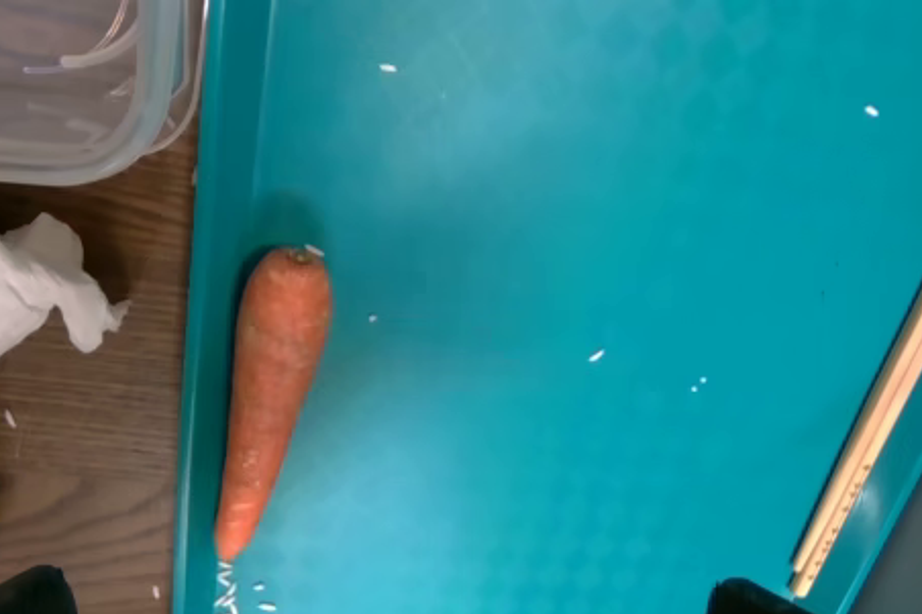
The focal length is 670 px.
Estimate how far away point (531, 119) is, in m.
0.218
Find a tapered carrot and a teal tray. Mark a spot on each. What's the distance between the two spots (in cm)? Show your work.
Tapered carrot: pixel (282, 323), depth ≈ 20.9 cm
Teal tray: pixel (623, 192), depth ≈ 23.1 cm
Offset in the image plane ≈ 12.4 cm
Depth offset = 23.1 - 20.9 = 2.2 cm
Total distance = √(offset in the image plane² + depth offset²) = √(12.4² + 2.2²) = 12.6 cm
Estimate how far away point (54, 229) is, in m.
0.203
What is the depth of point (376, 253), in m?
0.231
